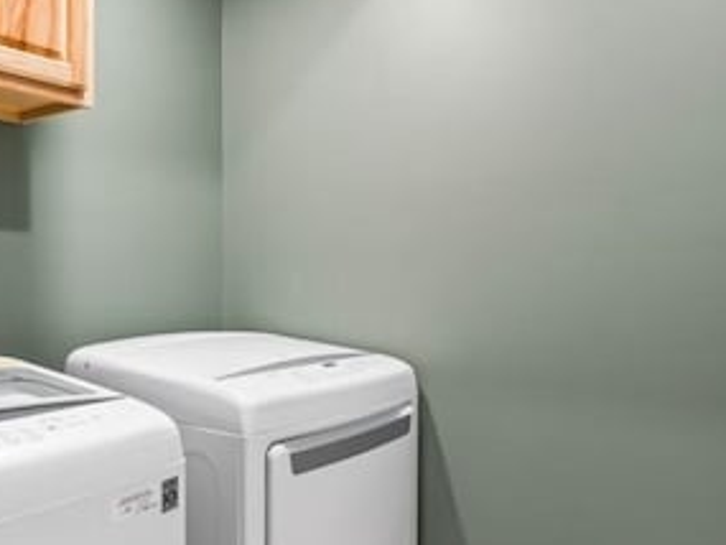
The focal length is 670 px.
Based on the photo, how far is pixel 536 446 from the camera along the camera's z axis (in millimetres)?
1614

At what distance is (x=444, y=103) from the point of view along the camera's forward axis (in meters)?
1.78

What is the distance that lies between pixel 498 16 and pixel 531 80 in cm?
19

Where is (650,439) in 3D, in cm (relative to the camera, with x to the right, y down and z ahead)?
(63, 37, 146)

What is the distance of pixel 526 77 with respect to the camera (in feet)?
5.44

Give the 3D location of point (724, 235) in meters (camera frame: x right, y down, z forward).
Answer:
(0.75, -0.07, 1.40)

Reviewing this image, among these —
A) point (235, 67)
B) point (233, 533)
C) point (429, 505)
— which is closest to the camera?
point (233, 533)

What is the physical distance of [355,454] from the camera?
4.83 ft

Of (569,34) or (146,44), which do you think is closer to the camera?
(569,34)

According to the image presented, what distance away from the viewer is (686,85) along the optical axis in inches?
57.1

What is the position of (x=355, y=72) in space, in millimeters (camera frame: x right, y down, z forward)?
(-23, -566, 1936)

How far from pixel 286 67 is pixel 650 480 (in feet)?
5.00

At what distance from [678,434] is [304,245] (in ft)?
3.70

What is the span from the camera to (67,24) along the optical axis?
4.73ft

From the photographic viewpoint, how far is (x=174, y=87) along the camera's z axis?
2086 millimetres

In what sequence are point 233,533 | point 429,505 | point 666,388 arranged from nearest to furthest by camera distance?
point 233,533, point 666,388, point 429,505

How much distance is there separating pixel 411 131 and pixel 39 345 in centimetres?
114

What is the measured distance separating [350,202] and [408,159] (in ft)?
0.72

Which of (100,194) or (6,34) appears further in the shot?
(100,194)

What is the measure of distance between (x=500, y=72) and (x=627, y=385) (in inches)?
32.1

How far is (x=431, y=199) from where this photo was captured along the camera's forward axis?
70.5 inches

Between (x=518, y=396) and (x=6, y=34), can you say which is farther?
(x=518, y=396)

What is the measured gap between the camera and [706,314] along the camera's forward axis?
141cm
